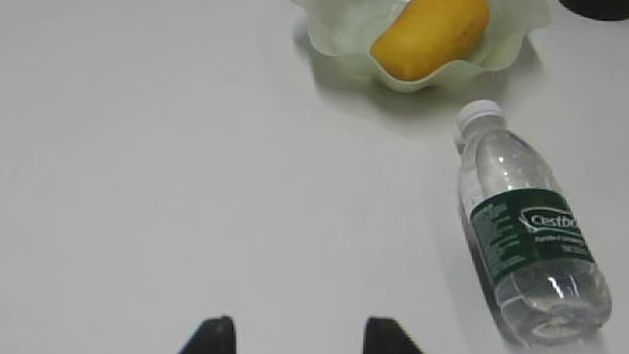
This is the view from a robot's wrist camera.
- Which of the bottle at pixel (551, 295) or the mango leaves more empty space between itself and the top of the image?
- the bottle
- Would the mango be cut away before the middle if you cropped the photo bit by bit from its right side?
- yes
- Seen from the reverse side of a transparent slide of this photo, which side of the mango is the bottle at pixel (551, 295) on: right or left?
- left
- Going from the top of the image toward the bottom, which do you get to later: the mango or the bottle at pixel (551, 295)?
- the bottle
